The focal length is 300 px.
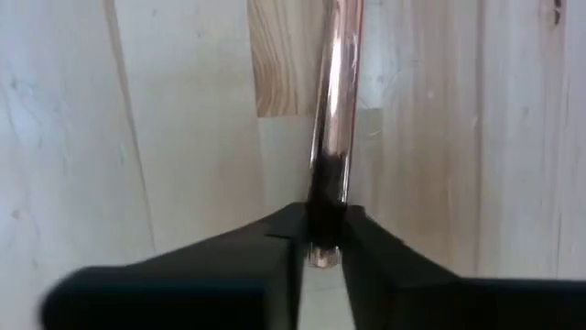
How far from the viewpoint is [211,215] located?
9.6 cm

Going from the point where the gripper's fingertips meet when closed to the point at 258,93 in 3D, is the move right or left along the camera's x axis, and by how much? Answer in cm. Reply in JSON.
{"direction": "left", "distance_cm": 2.1}

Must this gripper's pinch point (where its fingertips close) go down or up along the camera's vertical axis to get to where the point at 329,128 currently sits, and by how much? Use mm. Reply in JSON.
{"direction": "up", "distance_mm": 30}

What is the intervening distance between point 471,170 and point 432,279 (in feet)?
0.168

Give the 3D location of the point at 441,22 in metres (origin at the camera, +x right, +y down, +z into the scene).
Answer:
(0.043, -0.042, 0.085)

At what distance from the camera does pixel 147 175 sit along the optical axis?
0.093 meters

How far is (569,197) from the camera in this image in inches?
3.82

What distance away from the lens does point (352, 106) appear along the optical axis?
87 mm

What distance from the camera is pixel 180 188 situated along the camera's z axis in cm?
9.4

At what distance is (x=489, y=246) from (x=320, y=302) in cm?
6.0

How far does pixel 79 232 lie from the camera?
3.80 inches

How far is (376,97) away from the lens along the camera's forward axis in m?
0.088

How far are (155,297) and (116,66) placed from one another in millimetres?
76

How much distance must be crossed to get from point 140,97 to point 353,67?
6.3cm

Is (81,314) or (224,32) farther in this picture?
(224,32)

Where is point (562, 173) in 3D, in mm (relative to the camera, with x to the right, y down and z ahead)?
(87, 2, 95)

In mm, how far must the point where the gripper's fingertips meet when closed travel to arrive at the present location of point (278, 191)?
24

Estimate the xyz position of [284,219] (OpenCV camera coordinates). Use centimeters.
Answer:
(-0.2, 1.4, 8.2)

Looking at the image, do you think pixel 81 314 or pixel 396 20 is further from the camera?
pixel 396 20

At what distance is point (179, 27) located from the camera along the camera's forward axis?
8.4 centimetres

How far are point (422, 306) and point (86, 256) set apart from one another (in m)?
0.103

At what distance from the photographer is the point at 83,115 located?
0.292ft

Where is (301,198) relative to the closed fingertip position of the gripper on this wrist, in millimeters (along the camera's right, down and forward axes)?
(-8, -9, -16)

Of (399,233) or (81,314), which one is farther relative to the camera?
(399,233)
